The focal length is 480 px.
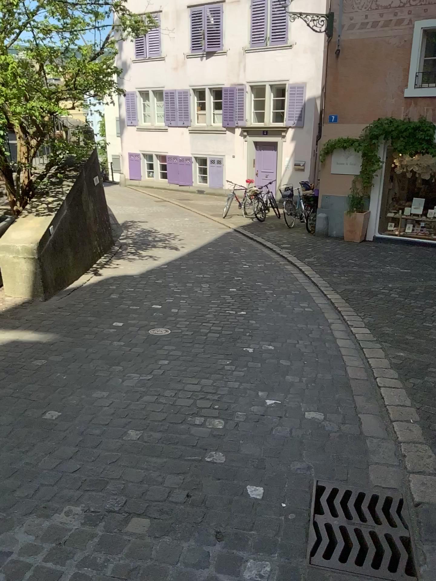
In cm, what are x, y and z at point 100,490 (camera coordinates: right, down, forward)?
(-51, 86, 206)

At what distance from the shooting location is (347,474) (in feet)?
7.25

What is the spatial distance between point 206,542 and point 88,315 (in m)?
3.20

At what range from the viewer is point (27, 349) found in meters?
3.68

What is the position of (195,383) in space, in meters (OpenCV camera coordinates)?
(-0.15, 0.62, 3.15)

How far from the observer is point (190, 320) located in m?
4.61

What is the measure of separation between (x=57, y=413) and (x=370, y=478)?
1.69 m

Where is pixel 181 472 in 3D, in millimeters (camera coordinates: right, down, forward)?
(-170, 838, 2201)

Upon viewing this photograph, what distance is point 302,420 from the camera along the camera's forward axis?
269cm

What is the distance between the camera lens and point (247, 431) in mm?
2557

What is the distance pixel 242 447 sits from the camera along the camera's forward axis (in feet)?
7.89

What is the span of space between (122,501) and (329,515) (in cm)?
85

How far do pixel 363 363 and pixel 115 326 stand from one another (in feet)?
7.03

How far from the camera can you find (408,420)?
2.65 metres

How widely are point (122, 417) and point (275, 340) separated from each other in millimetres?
1757

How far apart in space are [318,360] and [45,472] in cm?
213

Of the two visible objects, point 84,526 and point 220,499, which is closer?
point 84,526

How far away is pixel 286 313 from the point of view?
497cm

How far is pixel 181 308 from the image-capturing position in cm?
499
